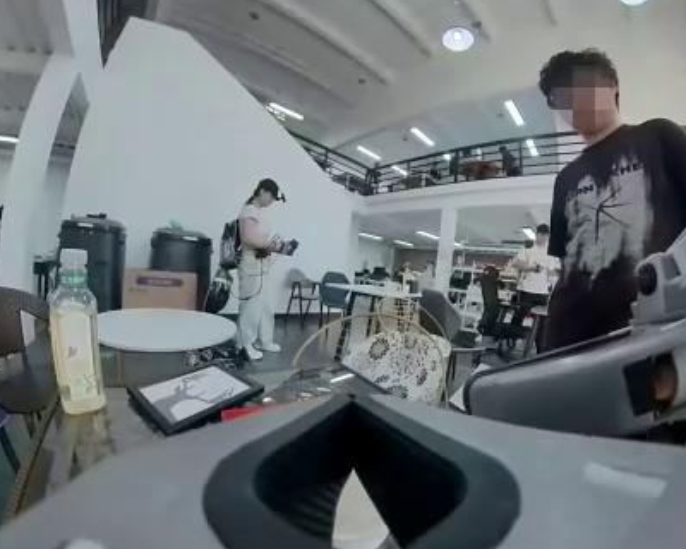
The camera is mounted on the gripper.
- distance camera to the spot at (436, 201) (m): 5.03
- camera range to the spot at (163, 230) (m): 2.12
- lens-to-spot at (268, 316) distance (m): 2.39
